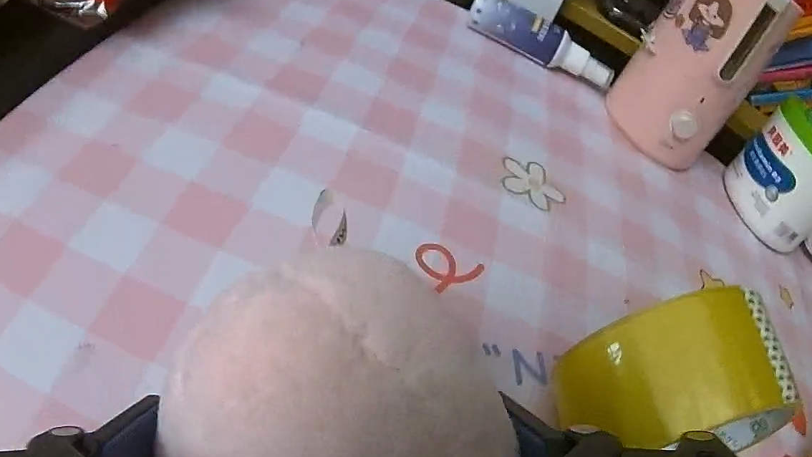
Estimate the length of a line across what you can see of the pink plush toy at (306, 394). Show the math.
Physical size ≈ 7.6 cm
Edges: (166, 386), (504, 406)
Size in pixels = sqrt((504 - 166)^2 + (406 - 386)^2) = 339 px
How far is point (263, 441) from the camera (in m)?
0.10
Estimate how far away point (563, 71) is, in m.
0.37
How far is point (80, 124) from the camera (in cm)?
22.2
